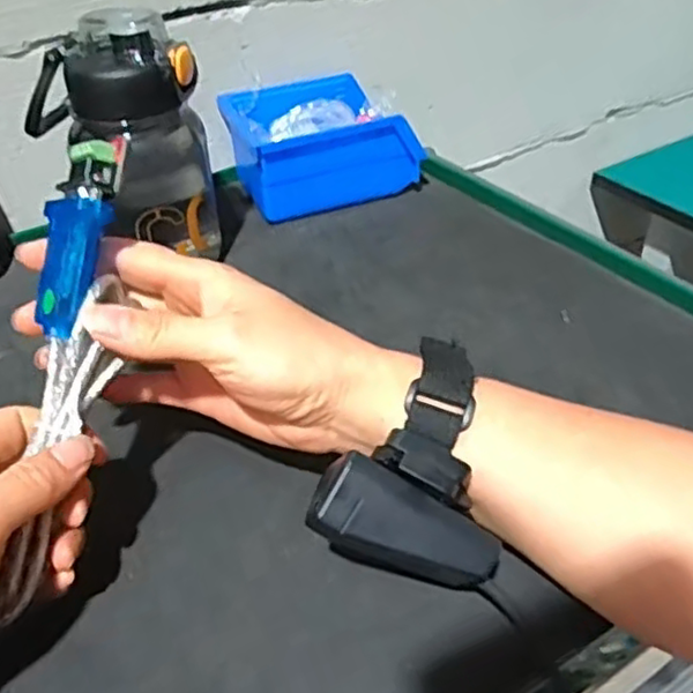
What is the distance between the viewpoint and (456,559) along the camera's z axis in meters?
0.286

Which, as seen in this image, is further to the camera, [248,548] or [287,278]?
[287,278]

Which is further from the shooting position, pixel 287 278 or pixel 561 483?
pixel 287 278

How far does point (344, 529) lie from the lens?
0.281 metres

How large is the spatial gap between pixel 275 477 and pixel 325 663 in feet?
0.330

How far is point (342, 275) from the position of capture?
1.727 ft

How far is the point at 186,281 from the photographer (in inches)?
12.98

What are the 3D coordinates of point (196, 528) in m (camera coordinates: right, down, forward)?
(-0.071, 0.086, 0.357)

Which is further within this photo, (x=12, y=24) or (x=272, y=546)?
(x=12, y=24)

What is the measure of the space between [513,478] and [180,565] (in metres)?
0.153

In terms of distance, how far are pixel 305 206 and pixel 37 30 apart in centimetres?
22.2

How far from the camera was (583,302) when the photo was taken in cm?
49.2

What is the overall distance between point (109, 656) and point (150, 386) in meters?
0.121

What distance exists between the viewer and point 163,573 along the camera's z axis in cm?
33.8

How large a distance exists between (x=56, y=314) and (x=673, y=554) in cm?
25.9

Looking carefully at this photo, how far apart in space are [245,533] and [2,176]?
0.345m

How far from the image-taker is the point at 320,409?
317 mm

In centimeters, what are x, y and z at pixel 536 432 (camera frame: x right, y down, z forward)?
(7.7, 3.5, 30.9)

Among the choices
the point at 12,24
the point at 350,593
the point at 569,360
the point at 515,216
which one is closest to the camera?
the point at 350,593

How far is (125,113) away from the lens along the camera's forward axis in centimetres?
45.6

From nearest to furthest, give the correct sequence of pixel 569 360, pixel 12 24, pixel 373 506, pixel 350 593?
1. pixel 373 506
2. pixel 350 593
3. pixel 569 360
4. pixel 12 24

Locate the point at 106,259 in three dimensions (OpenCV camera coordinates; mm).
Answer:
(-106, -39, 332)

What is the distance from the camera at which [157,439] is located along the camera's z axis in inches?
16.27
